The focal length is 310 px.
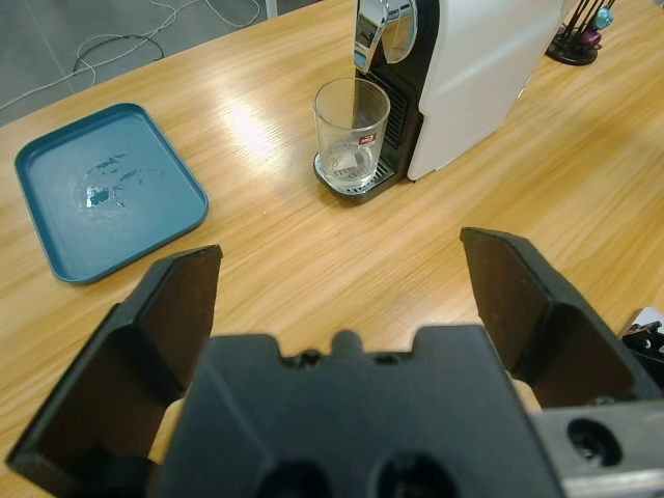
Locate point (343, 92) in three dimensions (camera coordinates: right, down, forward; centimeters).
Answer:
(0.5, -17.5, 30.6)

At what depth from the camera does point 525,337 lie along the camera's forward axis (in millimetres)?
81

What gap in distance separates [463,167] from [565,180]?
0.135 metres

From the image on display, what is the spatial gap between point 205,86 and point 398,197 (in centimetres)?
33.3

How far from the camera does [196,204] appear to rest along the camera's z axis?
0.361m

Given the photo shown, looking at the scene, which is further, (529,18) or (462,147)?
(462,147)

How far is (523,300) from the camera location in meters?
0.083

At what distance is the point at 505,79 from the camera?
33.1 cm

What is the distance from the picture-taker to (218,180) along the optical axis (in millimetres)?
380

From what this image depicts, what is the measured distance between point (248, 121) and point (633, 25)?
0.815 meters

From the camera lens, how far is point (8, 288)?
1.018ft

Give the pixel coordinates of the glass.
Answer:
(353, 129)

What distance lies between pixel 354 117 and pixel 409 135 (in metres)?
0.065

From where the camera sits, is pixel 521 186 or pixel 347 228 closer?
pixel 347 228

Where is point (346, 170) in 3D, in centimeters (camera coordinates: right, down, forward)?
(0.7, -10.4, 32.4)

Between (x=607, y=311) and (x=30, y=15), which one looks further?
(x=30, y=15)

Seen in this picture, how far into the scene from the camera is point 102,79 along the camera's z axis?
5.117 feet

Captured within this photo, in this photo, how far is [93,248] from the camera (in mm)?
332
